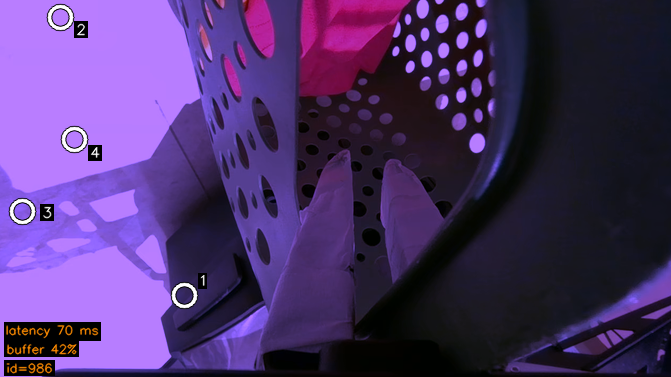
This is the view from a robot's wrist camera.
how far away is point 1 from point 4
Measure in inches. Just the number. 8.9
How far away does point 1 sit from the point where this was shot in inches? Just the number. 16.2
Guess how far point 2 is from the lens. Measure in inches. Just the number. 12.5
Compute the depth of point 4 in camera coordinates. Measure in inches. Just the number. 15.9
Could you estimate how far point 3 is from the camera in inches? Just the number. 17.1
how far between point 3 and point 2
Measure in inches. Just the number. 10.4
